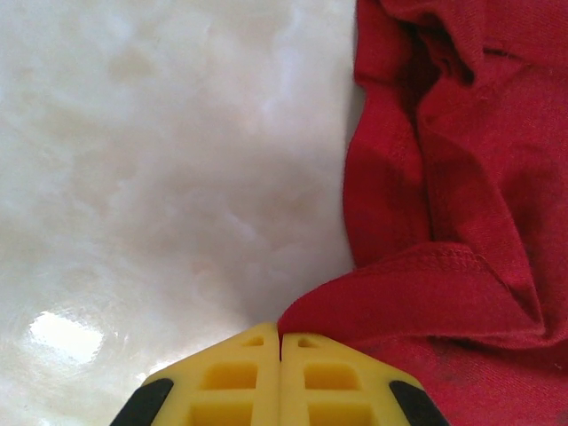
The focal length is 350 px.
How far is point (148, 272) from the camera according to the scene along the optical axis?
11.5 centimetres

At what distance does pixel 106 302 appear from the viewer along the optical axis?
0.369 ft

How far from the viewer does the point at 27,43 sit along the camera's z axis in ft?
0.337

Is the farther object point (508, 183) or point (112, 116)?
point (508, 183)

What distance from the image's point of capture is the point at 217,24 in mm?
115

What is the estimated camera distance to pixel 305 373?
0.071 m

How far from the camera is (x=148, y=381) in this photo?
0.064m

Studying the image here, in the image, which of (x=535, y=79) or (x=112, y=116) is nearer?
(x=112, y=116)

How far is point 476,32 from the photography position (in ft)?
0.357

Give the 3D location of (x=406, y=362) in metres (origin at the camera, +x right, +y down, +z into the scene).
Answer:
(0.042, 0.048, 0.113)

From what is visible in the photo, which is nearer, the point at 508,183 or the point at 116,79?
the point at 116,79

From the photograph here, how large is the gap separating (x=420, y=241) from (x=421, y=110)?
4.8cm

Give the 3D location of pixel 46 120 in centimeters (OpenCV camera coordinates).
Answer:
(-7.1, -2.9, 10.5)

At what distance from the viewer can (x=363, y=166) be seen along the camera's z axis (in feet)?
0.422

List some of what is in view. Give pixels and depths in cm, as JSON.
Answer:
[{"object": "shirt", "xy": [445, 177], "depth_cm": 12.5}]

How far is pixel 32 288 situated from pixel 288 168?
9.1cm

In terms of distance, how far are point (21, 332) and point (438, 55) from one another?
0.164 m

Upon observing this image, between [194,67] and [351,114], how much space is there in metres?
0.058
